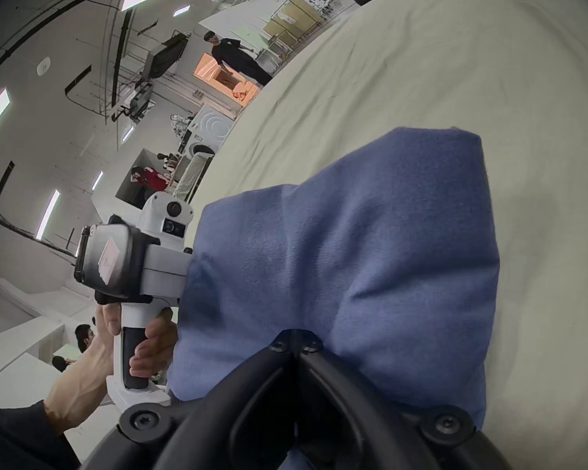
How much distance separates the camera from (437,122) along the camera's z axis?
10.6 cm

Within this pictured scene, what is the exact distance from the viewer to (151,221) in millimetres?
166

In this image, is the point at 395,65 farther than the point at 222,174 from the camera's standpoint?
No

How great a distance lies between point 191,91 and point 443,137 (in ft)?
28.98

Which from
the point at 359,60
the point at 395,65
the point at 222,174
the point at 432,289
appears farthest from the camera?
the point at 222,174

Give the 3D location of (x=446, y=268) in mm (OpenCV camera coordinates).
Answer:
(59, 13, 71)

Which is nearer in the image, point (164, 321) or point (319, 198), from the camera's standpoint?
point (319, 198)

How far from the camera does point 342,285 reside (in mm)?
97

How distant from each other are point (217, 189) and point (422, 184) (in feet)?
1.81

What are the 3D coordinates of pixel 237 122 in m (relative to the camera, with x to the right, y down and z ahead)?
(-0.313, -0.625, 1.093)

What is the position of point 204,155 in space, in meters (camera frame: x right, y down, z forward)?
(-0.937, -0.830, 2.090)

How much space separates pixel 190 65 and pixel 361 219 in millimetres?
8769

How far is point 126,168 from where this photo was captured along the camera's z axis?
5.58m

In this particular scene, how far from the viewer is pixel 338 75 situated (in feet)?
0.86

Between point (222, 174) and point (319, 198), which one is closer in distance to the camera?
point (319, 198)

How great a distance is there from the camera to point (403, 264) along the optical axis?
0.254ft

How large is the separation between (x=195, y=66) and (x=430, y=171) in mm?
8651

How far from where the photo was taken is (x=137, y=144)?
18.931ft

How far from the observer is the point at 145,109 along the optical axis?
5823 millimetres

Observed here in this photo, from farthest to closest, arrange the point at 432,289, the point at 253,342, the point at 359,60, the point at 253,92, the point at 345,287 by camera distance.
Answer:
the point at 253,92, the point at 359,60, the point at 253,342, the point at 345,287, the point at 432,289

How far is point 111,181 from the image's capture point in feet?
17.19

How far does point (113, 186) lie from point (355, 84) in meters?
7.80

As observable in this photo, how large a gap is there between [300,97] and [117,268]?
1.270 ft
